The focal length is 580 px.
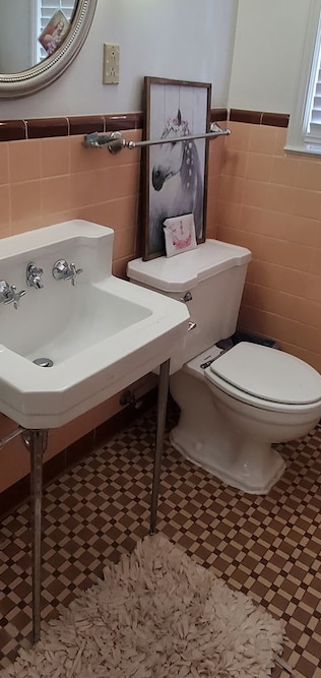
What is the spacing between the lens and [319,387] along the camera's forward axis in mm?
1883

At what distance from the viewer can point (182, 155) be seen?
1.99 meters

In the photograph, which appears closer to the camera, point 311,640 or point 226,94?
point 311,640

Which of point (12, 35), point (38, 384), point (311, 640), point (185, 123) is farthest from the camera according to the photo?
point (185, 123)

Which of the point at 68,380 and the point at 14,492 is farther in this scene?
the point at 14,492

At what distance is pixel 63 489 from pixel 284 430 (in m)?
0.75

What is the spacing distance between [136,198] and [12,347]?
708 mm

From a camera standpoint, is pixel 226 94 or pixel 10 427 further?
pixel 226 94

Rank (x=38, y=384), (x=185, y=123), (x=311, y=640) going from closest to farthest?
(x=38, y=384)
(x=311, y=640)
(x=185, y=123)

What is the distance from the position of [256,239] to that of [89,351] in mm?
1285

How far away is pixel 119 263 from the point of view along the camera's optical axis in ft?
6.31

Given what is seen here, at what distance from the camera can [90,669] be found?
144cm

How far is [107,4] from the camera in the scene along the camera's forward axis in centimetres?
153

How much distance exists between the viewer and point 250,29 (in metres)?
2.06

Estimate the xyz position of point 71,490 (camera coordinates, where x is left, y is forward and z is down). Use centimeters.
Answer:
(30, 199, 49)

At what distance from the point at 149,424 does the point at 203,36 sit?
1.46m

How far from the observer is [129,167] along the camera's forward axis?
5.94 ft

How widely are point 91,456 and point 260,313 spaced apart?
887 millimetres

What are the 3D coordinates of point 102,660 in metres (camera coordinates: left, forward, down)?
(0.14, 1.46, 0.75)

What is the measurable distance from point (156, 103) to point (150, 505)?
1279 millimetres

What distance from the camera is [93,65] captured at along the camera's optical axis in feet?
5.13

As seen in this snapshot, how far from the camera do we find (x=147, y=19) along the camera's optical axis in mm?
1692

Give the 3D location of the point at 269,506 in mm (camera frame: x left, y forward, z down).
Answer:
(-354, 1996, 535)
